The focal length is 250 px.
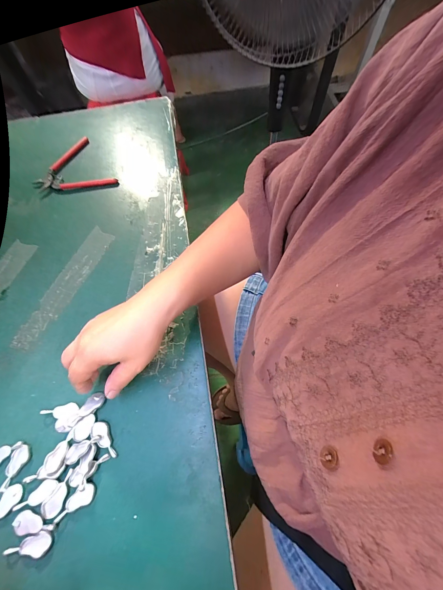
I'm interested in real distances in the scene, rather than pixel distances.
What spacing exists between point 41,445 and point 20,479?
0.033 metres

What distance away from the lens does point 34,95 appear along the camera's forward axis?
57.69 inches

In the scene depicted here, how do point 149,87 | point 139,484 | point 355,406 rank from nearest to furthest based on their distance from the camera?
point 355,406 < point 139,484 < point 149,87

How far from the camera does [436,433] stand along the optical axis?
0.125 m

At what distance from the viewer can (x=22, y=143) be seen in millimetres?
501

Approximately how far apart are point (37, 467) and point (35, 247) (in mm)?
301

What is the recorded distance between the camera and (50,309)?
34.7 centimetres

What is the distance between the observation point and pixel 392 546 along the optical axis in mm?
124

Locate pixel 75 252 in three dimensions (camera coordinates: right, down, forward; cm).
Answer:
(-22.4, -6.6, 38.6)

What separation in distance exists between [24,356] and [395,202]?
0.414 metres

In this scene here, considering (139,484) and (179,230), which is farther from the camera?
(179,230)

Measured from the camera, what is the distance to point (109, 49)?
841mm

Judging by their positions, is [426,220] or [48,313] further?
[48,313]

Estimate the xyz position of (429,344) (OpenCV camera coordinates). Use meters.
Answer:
(0.111, 0.026, 0.134)

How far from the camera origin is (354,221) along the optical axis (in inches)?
6.53

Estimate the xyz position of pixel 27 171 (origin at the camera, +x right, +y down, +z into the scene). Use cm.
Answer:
(-35.8, -22.9, 46.5)

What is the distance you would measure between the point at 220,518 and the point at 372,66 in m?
0.386

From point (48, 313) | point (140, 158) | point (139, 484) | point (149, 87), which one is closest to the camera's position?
point (139, 484)

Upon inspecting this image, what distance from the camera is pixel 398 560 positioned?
0.399 ft

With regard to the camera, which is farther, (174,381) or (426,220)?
(174,381)

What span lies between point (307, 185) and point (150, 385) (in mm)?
264

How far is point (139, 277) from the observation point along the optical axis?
36.1 centimetres

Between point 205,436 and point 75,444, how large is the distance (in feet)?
0.456
